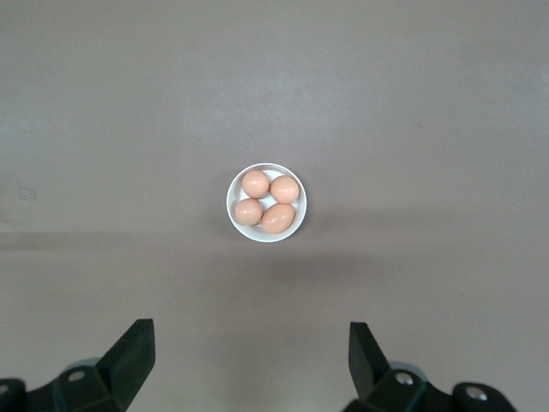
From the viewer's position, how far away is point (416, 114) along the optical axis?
0.503 m

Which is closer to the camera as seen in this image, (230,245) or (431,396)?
(431,396)

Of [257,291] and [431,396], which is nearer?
[431,396]

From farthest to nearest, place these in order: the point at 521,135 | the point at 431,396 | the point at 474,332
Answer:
the point at 474,332 → the point at 521,135 → the point at 431,396

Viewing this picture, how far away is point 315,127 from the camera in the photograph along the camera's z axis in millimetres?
516

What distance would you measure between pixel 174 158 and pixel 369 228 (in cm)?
33.5

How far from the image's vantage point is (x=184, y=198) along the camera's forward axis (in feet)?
1.796

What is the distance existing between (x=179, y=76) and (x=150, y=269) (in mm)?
322

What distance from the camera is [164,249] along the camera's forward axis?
56.4 centimetres

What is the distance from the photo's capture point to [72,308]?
1.945ft

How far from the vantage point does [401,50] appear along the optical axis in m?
0.490

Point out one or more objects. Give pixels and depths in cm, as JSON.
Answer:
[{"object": "bowl", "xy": [267, 202], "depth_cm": 51.6}]

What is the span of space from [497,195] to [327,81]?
1.042 feet

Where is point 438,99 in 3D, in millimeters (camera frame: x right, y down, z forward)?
(245, -162, 497)

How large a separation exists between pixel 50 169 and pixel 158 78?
0.243 metres

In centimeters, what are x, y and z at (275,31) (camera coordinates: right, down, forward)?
(-0.1, -26.5, 49.8)

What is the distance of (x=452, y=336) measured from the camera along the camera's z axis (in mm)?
552

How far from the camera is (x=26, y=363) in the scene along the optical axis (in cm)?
61.6
